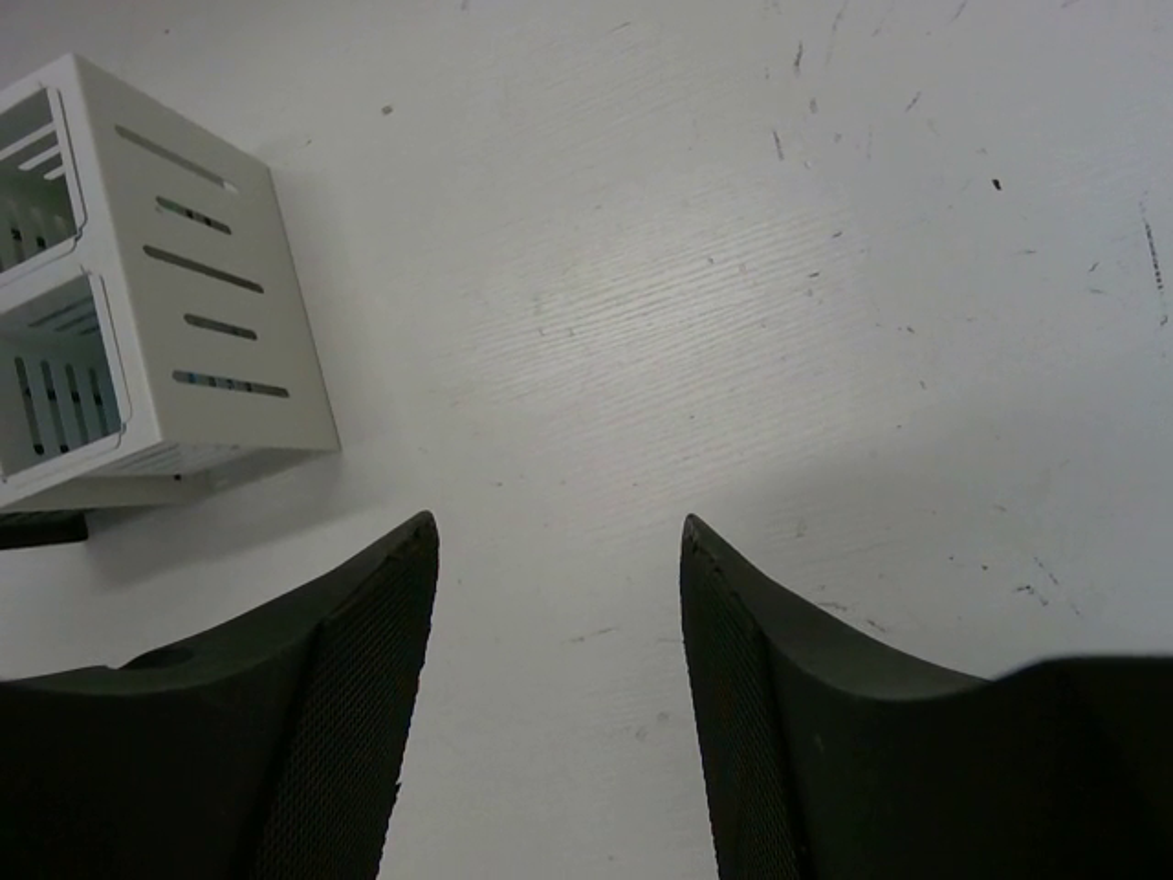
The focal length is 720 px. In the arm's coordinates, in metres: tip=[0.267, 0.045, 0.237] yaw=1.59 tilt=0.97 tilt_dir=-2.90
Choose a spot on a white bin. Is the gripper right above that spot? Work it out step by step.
White bin: at (160, 367)
Where the gripper would land: (708, 506)
Error right in the image ≈ -0.223 m
Error up in the image ≈ 0.059 m
Image right, in the arm's axes = (cos(yaw), sin(yaw)) = (cos(1.59), sin(1.59)) = (-0.019, 1.000)
Image up, in the arm's axes = (-sin(yaw), cos(yaw)) = (-1.000, -0.019)
Move = error right · image right + error up · image up = -0.223 · (-0.019, 1.000) + 0.059 · (-1.000, -0.019) = (-0.055, -0.224) m
Goal = tip + move = (0.267, 0.045) + (-0.055, -0.224) = (0.212, -0.179) m
Distance to move = √((-0.055)² + (-0.224)²) = 0.231 m
Lined up (within 0.02 m)? 0.231 ≥ 0.02, so no
